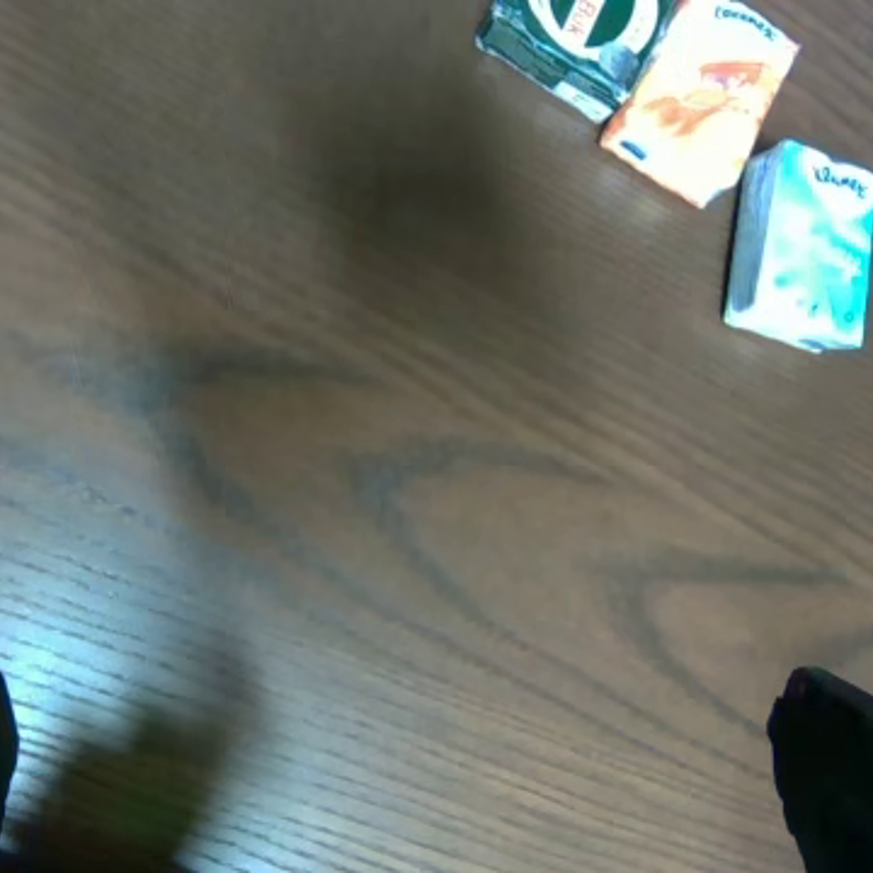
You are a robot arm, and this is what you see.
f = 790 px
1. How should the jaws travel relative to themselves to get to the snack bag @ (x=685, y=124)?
The snack bag @ (x=685, y=124) is 11.5 cm right, 4.8 cm up and 25.3 cm forward.
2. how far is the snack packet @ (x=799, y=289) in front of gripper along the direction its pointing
Approximately 23.1 cm.
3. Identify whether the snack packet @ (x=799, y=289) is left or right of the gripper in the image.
For the snack packet @ (x=799, y=289), it's right.
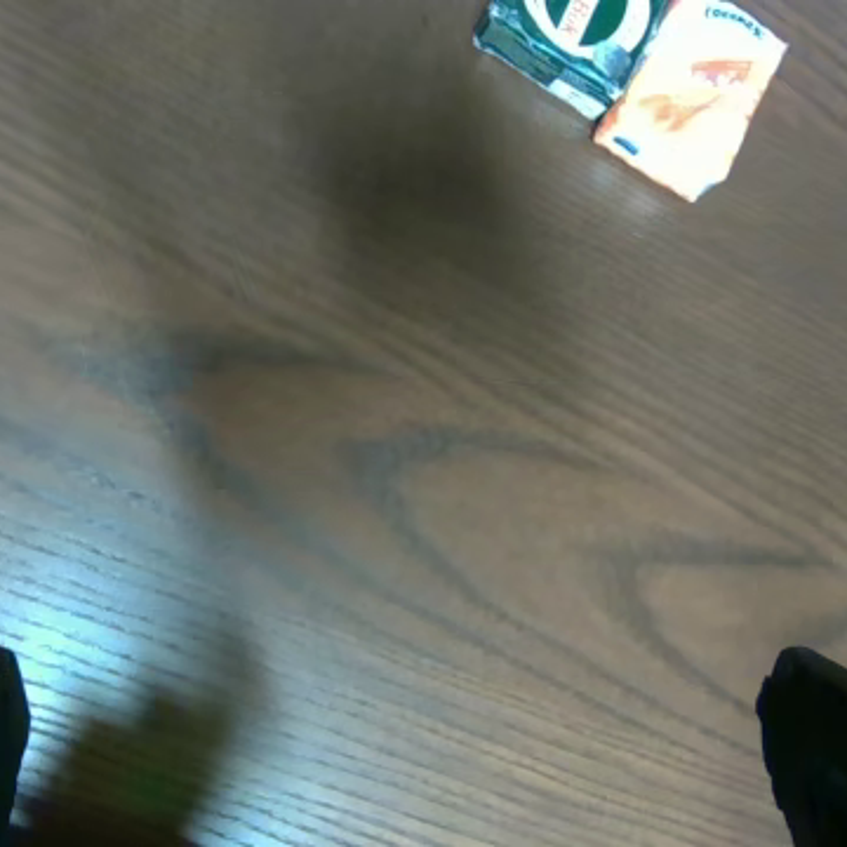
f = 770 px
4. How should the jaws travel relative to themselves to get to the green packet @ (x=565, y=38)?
The green packet @ (x=565, y=38) is 6.9 cm right, 7.7 cm up and 25.4 cm forward.
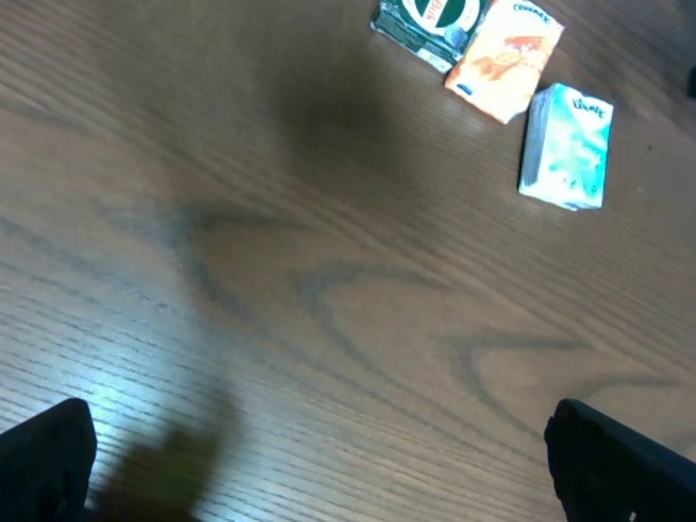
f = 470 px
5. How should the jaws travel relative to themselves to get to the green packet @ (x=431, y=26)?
The green packet @ (x=431, y=26) is 7.2 cm right, 7.6 cm up and 25.6 cm forward.
